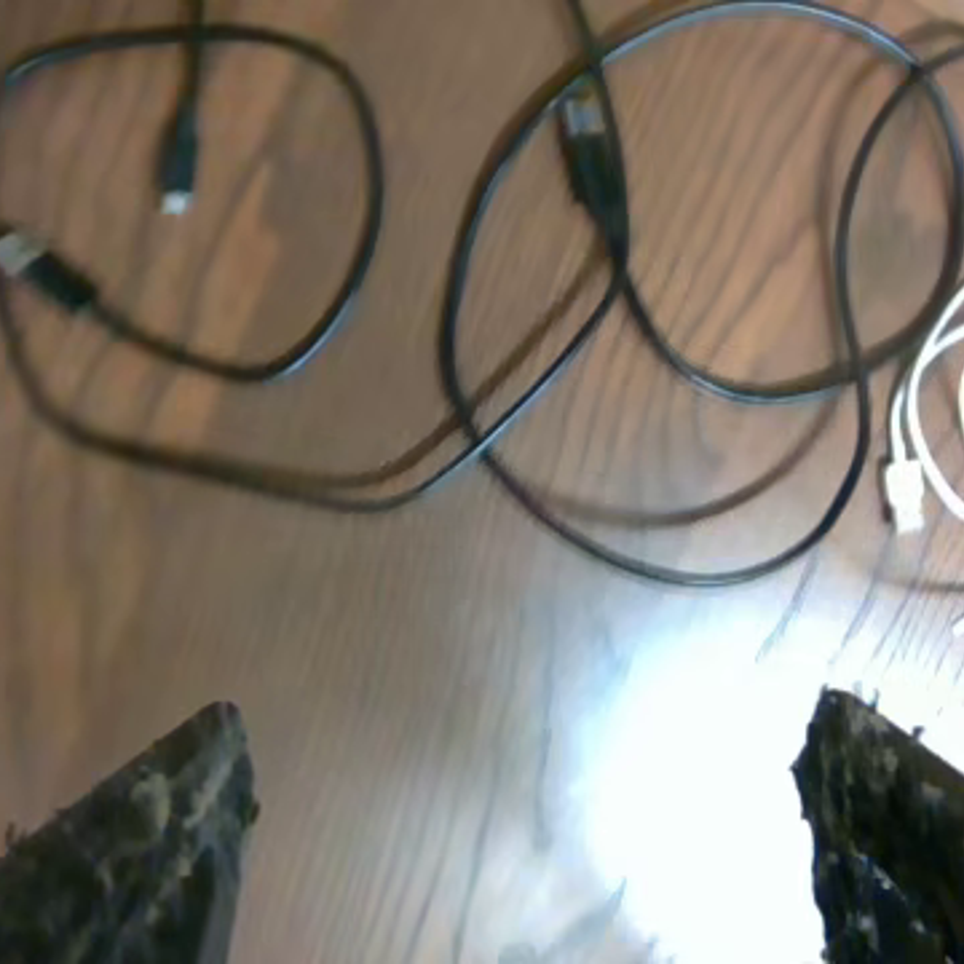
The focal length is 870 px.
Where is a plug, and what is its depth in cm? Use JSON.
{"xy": [903, 472], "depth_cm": 33.7}
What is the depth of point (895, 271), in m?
0.334
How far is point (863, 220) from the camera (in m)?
0.330
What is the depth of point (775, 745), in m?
0.346
